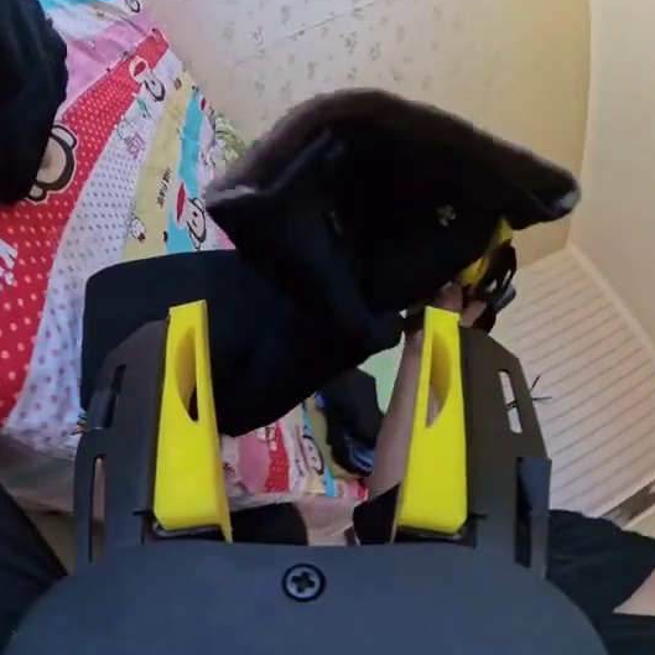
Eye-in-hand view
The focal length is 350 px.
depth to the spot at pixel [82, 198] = 0.5 m
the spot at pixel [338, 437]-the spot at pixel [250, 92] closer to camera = The spot at pixel [338, 437]
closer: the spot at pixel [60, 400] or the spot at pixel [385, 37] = The spot at pixel [60, 400]
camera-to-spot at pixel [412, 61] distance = 1.4 m
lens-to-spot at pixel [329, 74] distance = 1.4 m
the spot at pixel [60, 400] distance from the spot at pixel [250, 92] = 1.6 m
